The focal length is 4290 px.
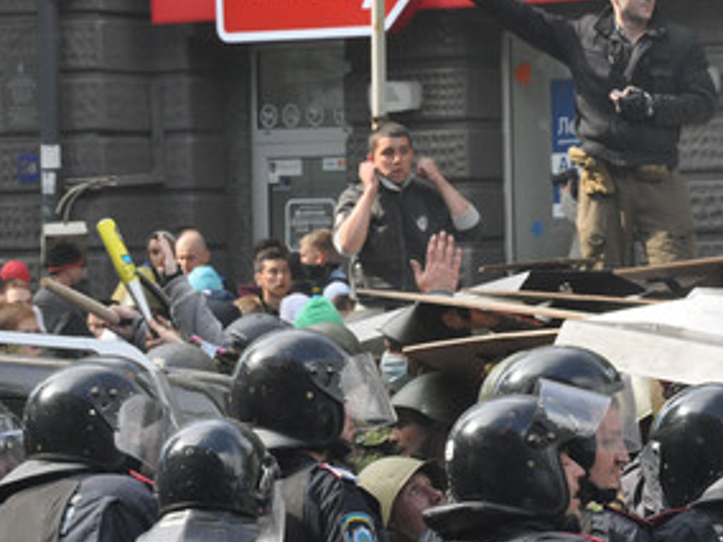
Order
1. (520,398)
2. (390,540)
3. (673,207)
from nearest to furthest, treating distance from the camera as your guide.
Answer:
(520,398) → (390,540) → (673,207)

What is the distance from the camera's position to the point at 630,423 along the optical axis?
11.3 m

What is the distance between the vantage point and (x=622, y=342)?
12.0 metres

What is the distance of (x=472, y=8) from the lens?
31.4m

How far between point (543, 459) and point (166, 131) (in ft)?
83.0

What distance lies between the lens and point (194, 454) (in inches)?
322

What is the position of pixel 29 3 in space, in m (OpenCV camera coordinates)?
(-2.56, -2.06, 33.13)

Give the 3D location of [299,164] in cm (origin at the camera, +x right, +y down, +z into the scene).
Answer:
(-50, -85, 3422)

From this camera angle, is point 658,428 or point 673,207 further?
point 673,207

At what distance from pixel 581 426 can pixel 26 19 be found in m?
24.2

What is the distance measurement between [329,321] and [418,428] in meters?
3.34

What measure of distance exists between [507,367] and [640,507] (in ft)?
1.73

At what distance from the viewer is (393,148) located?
693 inches

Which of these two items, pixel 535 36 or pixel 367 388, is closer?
pixel 367 388

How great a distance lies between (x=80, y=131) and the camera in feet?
108

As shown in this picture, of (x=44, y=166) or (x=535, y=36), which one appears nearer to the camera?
(x=535, y=36)

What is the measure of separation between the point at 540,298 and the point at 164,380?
405cm

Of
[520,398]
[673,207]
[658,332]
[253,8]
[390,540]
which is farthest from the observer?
[253,8]

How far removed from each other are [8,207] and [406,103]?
3820mm

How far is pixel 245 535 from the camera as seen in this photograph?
801 cm

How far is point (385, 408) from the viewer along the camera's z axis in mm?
11061

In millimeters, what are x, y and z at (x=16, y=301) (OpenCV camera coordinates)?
(-1645, 146, 20477)

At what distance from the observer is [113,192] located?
33.1 m
